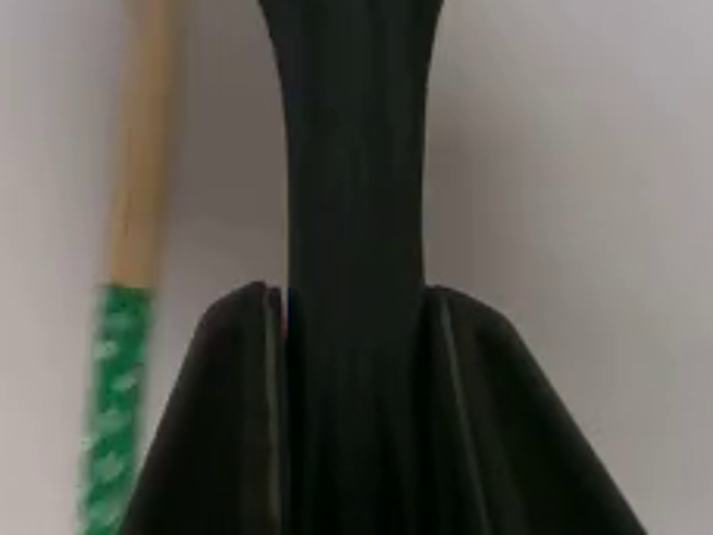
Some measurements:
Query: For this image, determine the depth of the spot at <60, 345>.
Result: 26.7 centimeters
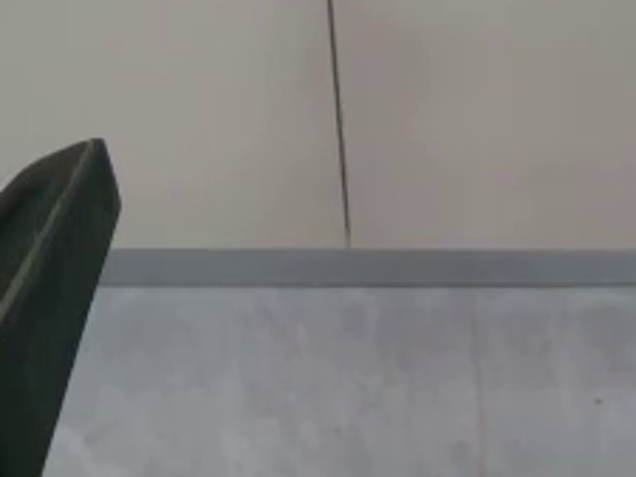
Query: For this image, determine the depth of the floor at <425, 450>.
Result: 88.3 centimeters
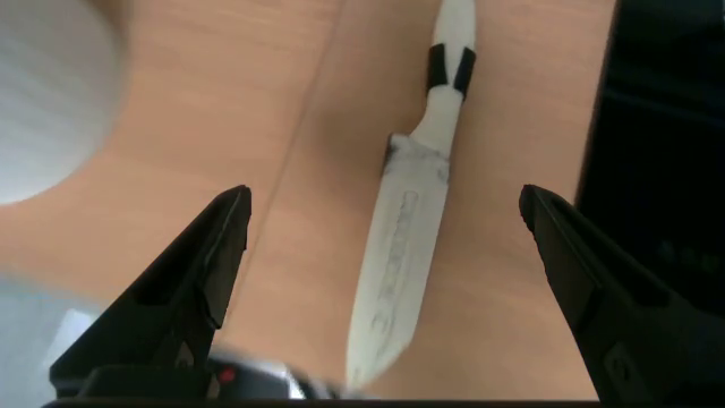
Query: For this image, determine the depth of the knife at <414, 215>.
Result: 22.6 centimeters
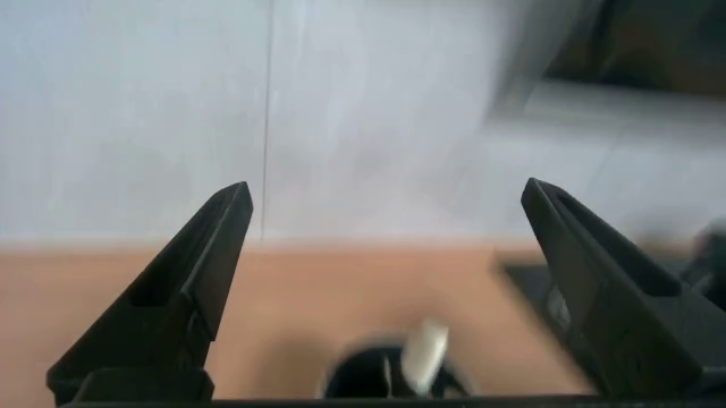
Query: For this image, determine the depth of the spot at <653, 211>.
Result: 113.0 centimeters
